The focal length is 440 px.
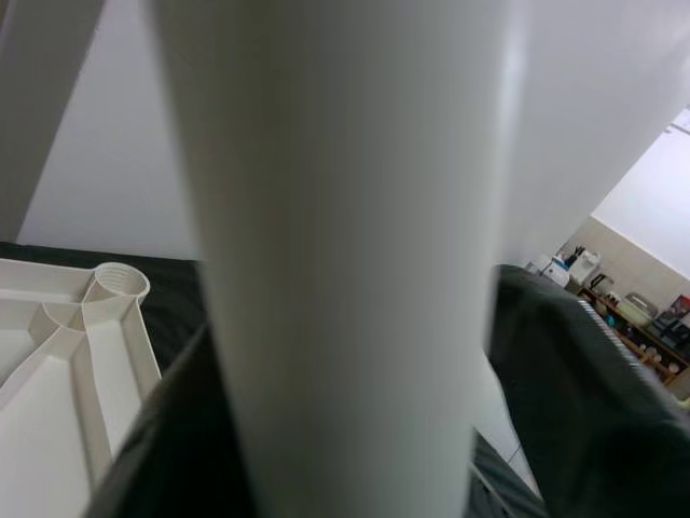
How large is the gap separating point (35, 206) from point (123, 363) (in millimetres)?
217

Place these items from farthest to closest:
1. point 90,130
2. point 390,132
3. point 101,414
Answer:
point 90,130
point 101,414
point 390,132

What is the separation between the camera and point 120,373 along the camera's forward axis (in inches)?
16.42

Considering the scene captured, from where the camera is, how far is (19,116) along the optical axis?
431mm

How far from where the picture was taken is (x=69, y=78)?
1.434ft

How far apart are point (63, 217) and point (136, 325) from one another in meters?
0.178

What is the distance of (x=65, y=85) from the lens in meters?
0.438

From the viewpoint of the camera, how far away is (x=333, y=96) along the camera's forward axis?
0.054 metres

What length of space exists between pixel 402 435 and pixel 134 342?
45.2cm

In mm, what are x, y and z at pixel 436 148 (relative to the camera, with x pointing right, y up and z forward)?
(11, 14, 54)

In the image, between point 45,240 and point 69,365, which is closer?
point 69,365

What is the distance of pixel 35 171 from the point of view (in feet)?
1.528

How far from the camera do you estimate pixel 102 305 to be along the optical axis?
462mm

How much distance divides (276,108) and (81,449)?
397mm

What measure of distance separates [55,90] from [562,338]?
52.7cm

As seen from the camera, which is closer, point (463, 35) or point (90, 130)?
point (463, 35)

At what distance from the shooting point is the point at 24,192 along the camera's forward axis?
18.55 inches

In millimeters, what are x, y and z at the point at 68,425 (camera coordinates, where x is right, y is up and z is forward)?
(-233, -137, 358)

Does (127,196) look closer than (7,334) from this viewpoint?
No

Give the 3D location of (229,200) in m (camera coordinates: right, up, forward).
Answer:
(-0.017, 0.008, 0.060)

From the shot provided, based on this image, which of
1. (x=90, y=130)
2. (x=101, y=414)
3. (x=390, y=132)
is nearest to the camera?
(x=390, y=132)

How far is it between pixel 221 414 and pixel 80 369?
1.381 feet

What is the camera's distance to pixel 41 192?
483 millimetres
